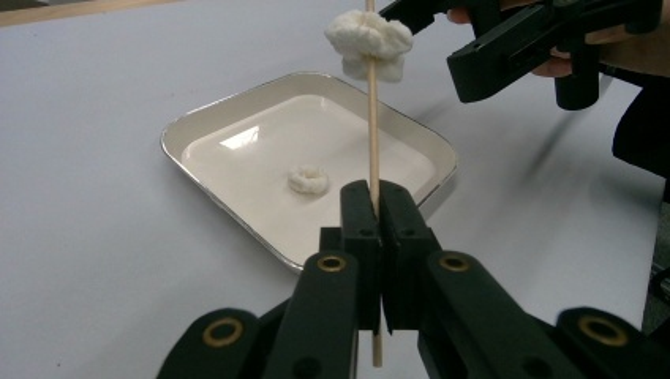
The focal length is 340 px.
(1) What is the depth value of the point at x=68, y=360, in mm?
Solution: 132 millimeters
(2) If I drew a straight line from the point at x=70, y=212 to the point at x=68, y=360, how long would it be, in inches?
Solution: 3.2 inches
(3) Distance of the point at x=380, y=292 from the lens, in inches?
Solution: 3.2 inches
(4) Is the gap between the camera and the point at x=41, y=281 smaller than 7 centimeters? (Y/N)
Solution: N
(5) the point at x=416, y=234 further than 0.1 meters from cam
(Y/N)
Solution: N
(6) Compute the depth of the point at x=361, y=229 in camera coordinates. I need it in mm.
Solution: 80 millimeters
